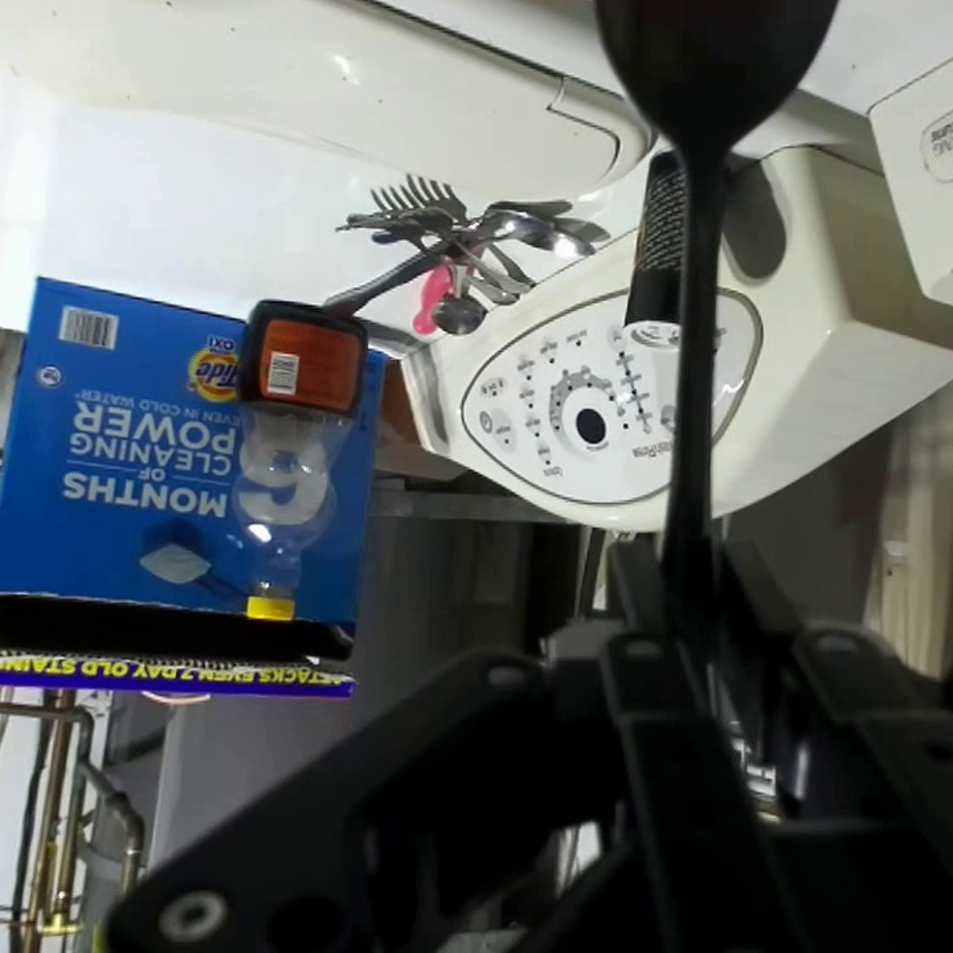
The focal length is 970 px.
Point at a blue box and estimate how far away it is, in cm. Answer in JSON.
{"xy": [125, 557], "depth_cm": 76.2}
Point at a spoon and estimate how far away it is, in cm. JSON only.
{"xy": [707, 57], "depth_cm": 16.1}
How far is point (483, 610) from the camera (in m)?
1.397
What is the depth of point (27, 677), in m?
0.724
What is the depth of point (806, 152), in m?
0.459
